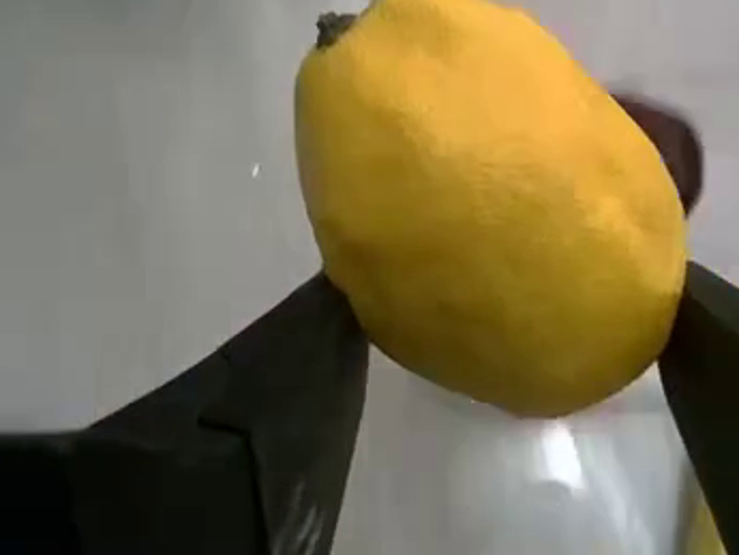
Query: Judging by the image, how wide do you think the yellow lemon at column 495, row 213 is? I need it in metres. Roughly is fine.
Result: Just about 0.04 metres.
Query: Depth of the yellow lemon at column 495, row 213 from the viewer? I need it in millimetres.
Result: The yellow lemon at column 495, row 213 sits about 81 millimetres away.
